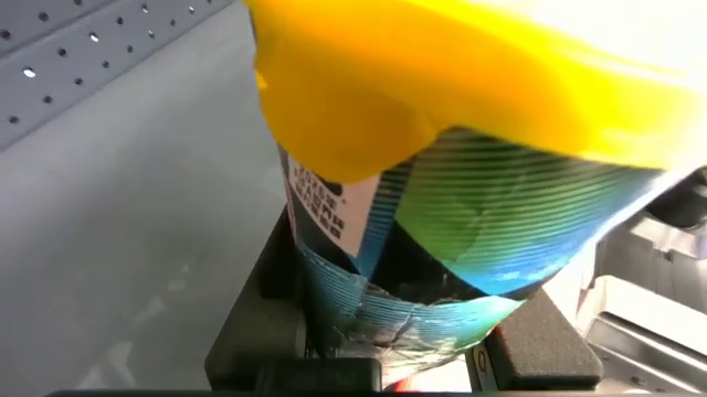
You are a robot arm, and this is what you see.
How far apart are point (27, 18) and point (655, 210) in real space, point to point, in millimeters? about 652 mm
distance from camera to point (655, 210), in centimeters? about 46.1 cm
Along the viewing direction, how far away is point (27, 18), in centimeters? about 22.5 cm
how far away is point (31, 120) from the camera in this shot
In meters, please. about 0.249 m
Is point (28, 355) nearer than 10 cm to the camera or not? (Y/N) N
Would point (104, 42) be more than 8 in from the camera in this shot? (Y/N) Y
